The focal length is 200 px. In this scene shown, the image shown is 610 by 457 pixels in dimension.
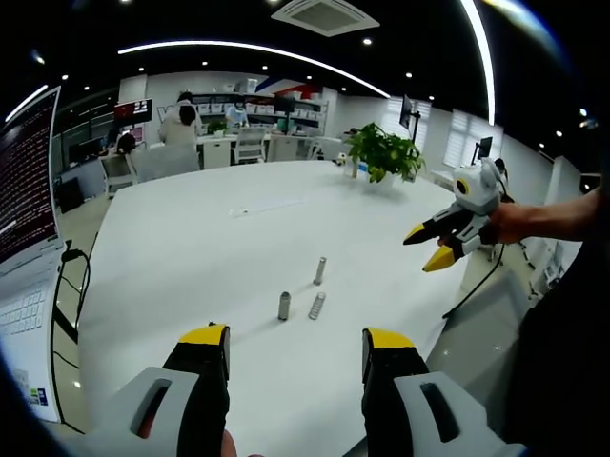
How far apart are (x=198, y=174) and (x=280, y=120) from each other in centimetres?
361.5

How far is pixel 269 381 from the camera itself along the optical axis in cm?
20.9

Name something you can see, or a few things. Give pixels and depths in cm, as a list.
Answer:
- leafy potted plant (381, 151): 77.6 cm

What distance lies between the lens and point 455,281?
411mm

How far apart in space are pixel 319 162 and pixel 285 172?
0.492m

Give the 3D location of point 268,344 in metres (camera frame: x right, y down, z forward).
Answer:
(-0.046, 0.153, 0.258)

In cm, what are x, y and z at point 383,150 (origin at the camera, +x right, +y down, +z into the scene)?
(36.5, -38.2, 77.4)

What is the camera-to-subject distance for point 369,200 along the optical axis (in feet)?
2.691

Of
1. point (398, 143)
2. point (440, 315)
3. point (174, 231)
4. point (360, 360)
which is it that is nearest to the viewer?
point (360, 360)

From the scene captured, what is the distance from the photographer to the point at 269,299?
0.331 meters

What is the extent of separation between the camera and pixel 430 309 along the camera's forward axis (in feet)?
1.088

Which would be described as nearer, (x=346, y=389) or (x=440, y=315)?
(x=346, y=389)

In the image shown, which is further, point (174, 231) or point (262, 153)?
point (262, 153)

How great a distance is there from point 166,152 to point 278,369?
1.274 meters

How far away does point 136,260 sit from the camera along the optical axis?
346 millimetres

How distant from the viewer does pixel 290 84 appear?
5.035m

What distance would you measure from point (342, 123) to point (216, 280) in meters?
7.712

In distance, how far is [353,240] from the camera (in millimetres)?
525
